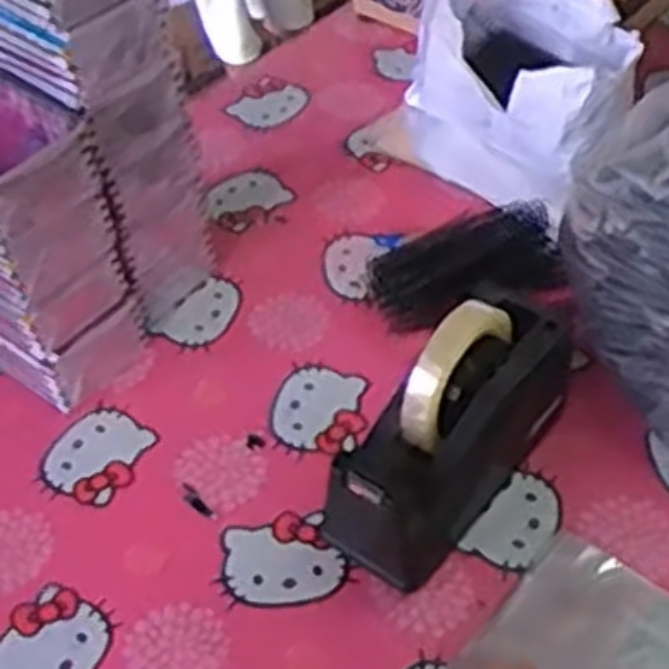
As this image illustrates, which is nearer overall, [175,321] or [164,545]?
[164,545]

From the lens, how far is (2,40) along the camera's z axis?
0.753 m

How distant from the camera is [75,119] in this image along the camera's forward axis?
781mm

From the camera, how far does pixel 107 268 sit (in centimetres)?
86.6

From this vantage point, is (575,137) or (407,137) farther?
(407,137)

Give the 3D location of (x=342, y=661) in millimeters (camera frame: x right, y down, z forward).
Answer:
(5, 211, 730)

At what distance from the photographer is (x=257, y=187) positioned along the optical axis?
107.6cm

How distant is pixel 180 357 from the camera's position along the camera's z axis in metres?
0.927

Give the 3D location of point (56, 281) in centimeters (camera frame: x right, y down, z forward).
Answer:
(-20.7, -3.9, 82.8)

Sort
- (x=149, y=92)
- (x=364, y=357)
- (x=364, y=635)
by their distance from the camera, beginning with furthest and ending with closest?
1. (x=364, y=357)
2. (x=149, y=92)
3. (x=364, y=635)

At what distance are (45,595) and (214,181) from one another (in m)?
0.463

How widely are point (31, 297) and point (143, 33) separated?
20.8 cm

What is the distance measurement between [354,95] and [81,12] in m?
0.454

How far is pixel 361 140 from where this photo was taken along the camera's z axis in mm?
1112

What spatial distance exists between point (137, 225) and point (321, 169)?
26.4 cm

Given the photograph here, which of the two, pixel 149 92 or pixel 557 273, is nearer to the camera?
pixel 149 92

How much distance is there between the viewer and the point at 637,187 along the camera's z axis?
0.759 metres

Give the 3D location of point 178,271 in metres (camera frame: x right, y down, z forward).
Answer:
(-0.132, -0.053, 0.940)

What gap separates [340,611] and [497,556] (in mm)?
114

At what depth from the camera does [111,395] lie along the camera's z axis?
90.0 cm

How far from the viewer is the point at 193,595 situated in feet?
2.519

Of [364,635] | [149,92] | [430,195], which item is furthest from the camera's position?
[430,195]

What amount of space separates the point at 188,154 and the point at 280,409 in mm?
214
